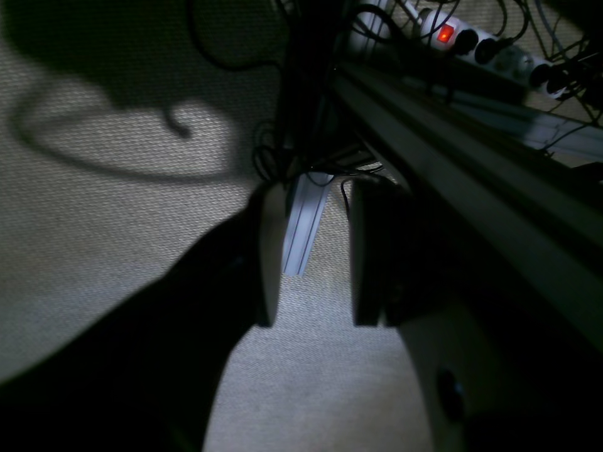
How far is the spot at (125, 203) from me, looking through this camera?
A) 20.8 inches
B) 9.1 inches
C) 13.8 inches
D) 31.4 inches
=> A
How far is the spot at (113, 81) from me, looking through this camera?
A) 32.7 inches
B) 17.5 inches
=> B
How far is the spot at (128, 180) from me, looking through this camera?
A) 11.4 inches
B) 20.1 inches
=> B
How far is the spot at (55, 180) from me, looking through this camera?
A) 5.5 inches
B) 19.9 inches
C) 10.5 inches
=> B
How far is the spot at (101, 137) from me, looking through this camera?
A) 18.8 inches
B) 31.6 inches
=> A
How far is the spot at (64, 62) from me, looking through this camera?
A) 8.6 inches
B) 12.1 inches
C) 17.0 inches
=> C
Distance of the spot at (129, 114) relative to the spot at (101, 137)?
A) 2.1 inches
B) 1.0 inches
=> A
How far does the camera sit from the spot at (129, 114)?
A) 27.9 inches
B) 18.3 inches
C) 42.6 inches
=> B
